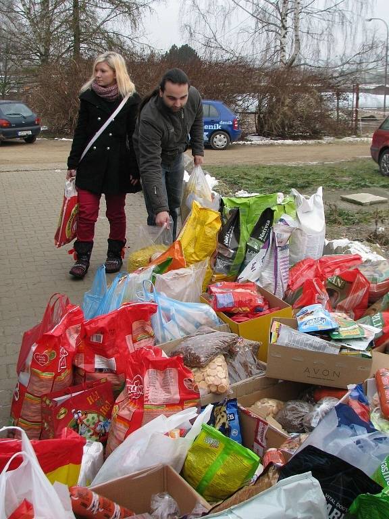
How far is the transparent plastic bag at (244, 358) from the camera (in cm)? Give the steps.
Endpoints: (239, 337), (248, 379)
Real size ≈ 24.0 cm
Apparent size = √((248 − 239)² + (379 − 337)²) = 43 px
Focal length ≈ 550 px
Depth = focal length × real size ÷ apparent size = 550 × 24.0 ÷ 43 = 307.0 cm
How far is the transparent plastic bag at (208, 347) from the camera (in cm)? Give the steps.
Endpoints: (184, 364), (236, 334)
Real size ≈ 33.3 cm
Apparent size = √((236 − 184)² + (364 − 334)²) = 60 px
Depth = focal length × real size ÷ apparent size = 550 × 33.3 ÷ 60 = 305.2 cm
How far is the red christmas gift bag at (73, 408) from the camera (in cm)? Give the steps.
Endpoints: (42, 410), (112, 410)
Real size ≈ 33.8 cm
Apparent size = 112 − 42 = 70 px
Depth = focal length × real size ÷ apparent size = 550 × 33.8 ÷ 70 = 265.6 cm
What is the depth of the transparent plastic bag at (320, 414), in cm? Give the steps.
Endpoints: (335, 398), (305, 431)
Real size ≈ 21.6 cm
Apparent size = √((335 − 305)² + (431 − 398)²) = 45 px
Depth = focal length × real size ÷ apparent size = 550 × 21.6 ÷ 45 = 264.0 cm
